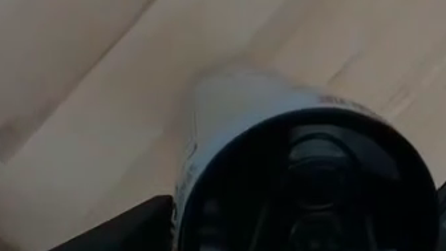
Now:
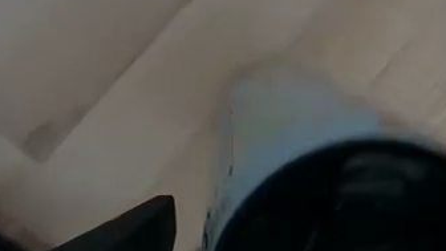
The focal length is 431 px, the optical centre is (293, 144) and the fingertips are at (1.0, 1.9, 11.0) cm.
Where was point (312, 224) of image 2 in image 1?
[267, 188]
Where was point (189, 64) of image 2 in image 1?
[152, 66]
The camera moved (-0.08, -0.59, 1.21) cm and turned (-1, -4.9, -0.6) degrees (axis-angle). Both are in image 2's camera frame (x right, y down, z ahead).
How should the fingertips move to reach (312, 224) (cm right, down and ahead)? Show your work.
In image 1: (267, 188)
Lens distortion: small
With the camera's turn undone = (267, 188) rotated by (1, 4.9, 0.6) degrees = (303, 180)
Shift in y = 180 − 224 = -44 px
Pixels from centre = 180 − 144 = 36 px
Depth = (focal length × move down − pixels from centre × move ahead) / shift = (431 × (-0.59) − 36 × 1.21) / (-44) = (-254.29 − 43.56) / (-44) = -297.85 / (-44) = 6.8 cm
Right of the camera = (x − centre x) × depth / focal length = (312 − 293) × 6.8 / 431 = 0.3 cm
Down from the camera = (y − centre y) × depth / focal length = (224 − 144) × 6.8 / 431 = 1.3 cm
From the fingertips = (right, down, depth) − fingertips = (0.3, 1.3, 6.8) − (1.0, 1.9, 11.0) = (-0.7, -0.6, -4.2) cm
Between the fingers? no
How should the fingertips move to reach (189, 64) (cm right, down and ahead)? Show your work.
In image 1: (152, 66)
Lens distortion: small
With the camera's turn undone = (152, 66) rotated by (1, 4.9, 0.6) degrees = (192, 59)
Shift in y = 59 − 64 = -5 px, too small to triangulate
Estimated depth ≈ 21.4 cm
Right of the camera = (x − centre x) × depth / focal length = (189 − 293) × 21.4 / 431 = -5.2 cm
Down from the camera = (y − centre y) × depth / focal length = (64 − 144) × 21.4 / 431 = -4.0 cm
From the fingertips = (right, down, depth) − fingertips = (-5.2, -4.0, 21.4) − (1.0, 1.9, 11.0) = (-6.2, -5.9, 10.4) cm
Between the fingers? no
